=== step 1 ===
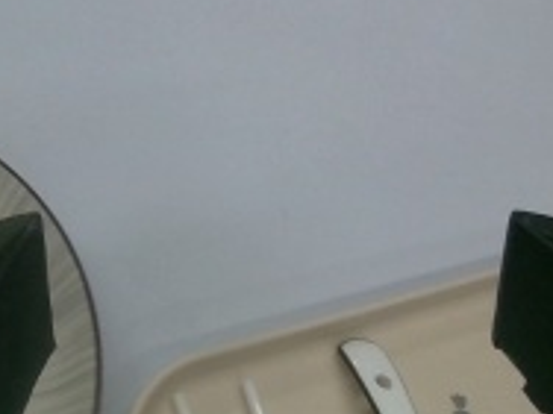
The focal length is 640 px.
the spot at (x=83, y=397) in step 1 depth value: 162mm
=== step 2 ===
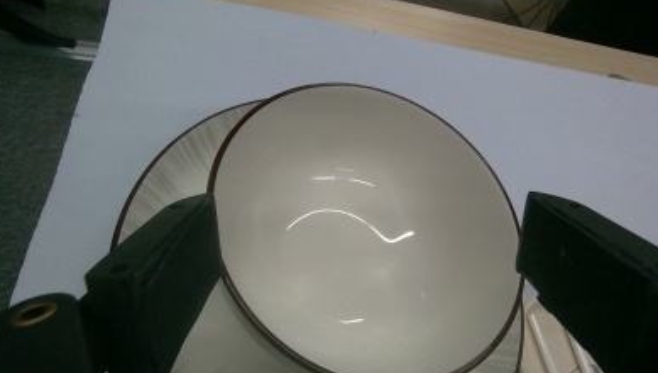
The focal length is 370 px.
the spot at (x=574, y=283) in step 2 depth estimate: 76mm
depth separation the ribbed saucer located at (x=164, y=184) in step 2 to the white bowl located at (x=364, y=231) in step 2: 41mm
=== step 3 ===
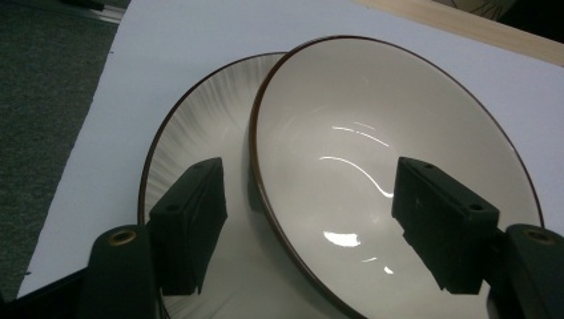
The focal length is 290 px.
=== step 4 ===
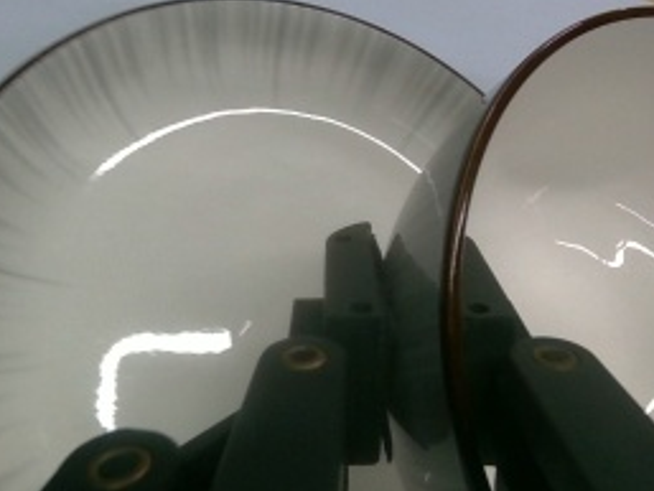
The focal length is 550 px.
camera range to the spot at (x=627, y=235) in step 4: 162mm
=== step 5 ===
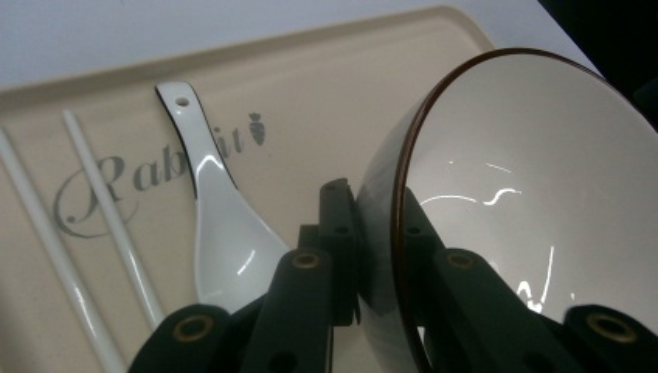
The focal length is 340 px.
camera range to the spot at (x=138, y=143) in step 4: 155mm
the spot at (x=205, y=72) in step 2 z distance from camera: 242mm
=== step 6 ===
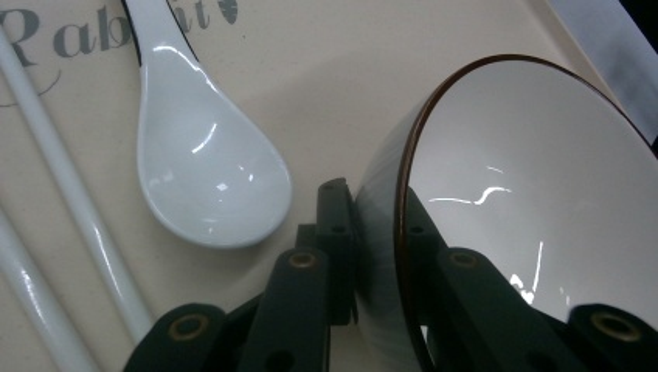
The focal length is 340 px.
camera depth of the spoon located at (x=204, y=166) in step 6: 104mm
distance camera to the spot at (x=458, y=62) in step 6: 207mm
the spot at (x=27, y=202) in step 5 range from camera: 127mm
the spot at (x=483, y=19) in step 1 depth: 425mm
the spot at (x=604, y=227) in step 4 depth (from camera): 160mm
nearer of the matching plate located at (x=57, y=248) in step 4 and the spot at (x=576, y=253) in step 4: The matching plate located at (x=57, y=248) in step 4
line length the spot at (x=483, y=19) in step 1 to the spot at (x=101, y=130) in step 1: 280mm
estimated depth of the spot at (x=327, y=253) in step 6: 77mm
